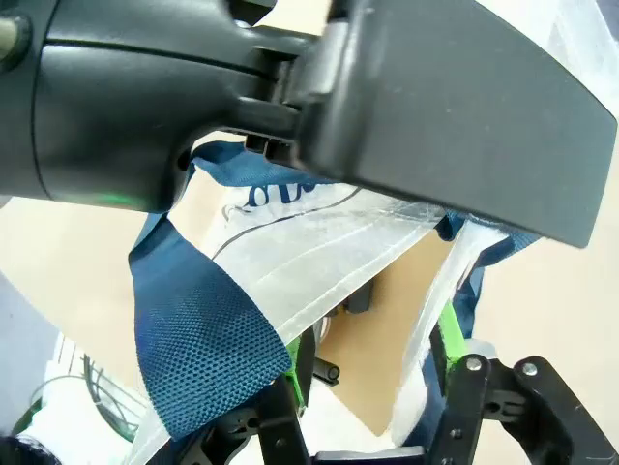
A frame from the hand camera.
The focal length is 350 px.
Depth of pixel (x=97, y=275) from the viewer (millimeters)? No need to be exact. 359 mm
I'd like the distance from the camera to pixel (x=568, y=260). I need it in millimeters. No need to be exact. 321 mm
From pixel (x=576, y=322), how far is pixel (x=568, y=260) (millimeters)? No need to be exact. 75 mm
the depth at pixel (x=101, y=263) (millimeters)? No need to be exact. 360 mm
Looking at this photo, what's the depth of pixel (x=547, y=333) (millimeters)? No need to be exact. 319 mm
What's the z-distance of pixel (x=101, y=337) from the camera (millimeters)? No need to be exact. 353 mm
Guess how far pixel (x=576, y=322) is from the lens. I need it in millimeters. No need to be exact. 315 mm
